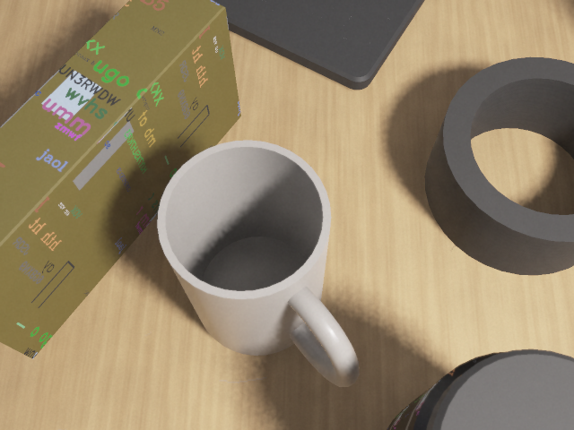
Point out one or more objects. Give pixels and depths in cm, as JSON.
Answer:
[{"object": "mug", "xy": [254, 245], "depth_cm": 33.6}]

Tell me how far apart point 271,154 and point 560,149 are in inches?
7.66

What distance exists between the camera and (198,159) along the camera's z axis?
248 mm

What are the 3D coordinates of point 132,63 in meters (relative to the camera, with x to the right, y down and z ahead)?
(-0.067, -0.066, 0.276)

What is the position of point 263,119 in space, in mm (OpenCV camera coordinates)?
(-14, -56, 372)

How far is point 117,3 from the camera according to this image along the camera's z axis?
1.340ft

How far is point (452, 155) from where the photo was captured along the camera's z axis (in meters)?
0.306

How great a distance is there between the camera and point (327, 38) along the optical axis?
0.380m

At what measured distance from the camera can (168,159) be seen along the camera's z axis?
0.323 meters

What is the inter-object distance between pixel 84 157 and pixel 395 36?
0.209m

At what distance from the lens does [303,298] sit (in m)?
0.239

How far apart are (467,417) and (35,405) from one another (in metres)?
0.214

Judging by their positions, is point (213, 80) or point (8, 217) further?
point (213, 80)

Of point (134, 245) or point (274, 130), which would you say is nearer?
point (134, 245)

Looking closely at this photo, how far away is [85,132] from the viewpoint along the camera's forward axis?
0.861 ft

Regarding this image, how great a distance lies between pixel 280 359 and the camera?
1.034 ft

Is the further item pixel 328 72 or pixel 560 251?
pixel 328 72

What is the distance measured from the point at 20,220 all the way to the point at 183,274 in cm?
7.1
